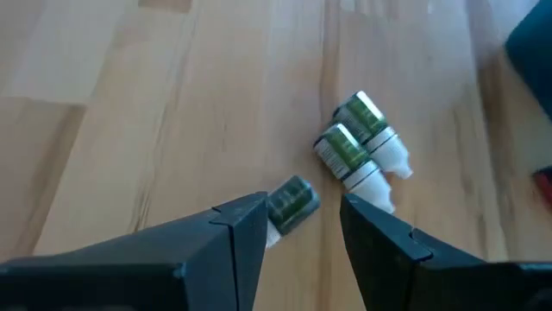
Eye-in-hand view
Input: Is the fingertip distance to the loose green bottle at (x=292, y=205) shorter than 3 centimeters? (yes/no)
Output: Yes
